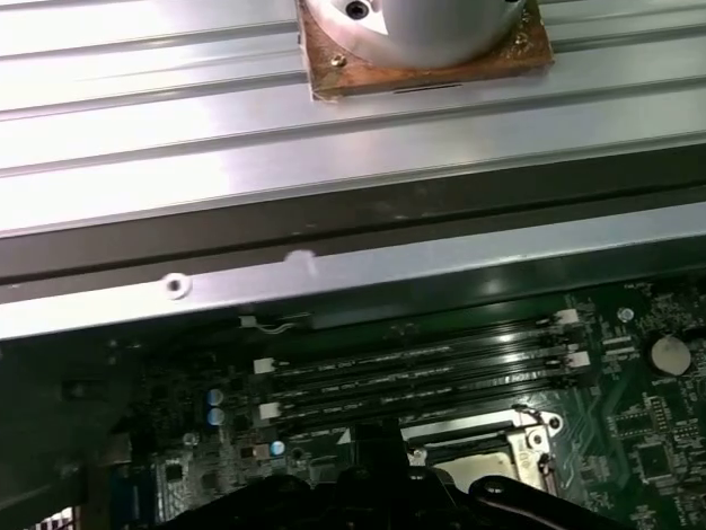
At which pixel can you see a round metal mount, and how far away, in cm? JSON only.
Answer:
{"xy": [416, 26], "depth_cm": 25.2}

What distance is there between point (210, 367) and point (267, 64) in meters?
0.192

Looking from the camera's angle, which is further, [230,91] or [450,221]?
[230,91]

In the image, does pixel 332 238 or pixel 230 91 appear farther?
pixel 230 91

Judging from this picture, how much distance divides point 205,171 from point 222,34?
100mm

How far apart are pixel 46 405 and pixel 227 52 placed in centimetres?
24.2

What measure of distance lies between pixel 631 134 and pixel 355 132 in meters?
0.174

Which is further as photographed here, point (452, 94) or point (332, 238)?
point (452, 94)

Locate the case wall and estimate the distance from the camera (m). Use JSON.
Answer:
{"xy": [332, 276], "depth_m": 0.082}

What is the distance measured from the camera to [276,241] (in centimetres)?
8.3

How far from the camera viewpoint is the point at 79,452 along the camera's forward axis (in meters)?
0.166

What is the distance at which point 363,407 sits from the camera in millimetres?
218

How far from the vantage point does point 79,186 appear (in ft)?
0.857

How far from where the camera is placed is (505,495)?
0.104 metres

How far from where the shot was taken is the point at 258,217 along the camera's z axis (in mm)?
83

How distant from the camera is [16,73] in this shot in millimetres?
281

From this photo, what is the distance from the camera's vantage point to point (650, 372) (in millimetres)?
227

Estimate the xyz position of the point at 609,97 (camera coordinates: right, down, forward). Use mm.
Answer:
(166, -108, 287)

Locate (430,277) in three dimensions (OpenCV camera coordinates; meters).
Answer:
(0.015, 0.002, 0.085)
